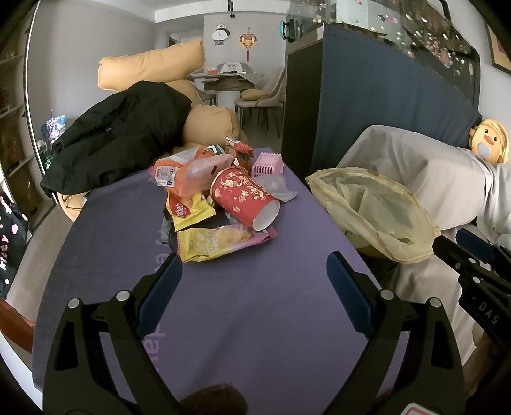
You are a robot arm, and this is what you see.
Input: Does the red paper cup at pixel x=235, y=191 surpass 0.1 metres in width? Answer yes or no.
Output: No
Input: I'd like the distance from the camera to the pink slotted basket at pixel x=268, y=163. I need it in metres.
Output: That's 0.402 metres.
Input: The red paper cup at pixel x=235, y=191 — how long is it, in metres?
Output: Roughly 0.102 metres at its longest.
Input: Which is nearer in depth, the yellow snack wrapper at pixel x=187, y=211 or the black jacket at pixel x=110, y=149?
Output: Should be the yellow snack wrapper.
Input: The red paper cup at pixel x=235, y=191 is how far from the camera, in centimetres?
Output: Roughly 25.8 centimetres.
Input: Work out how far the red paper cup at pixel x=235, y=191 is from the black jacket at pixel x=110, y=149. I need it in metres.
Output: Close to 0.456 metres.
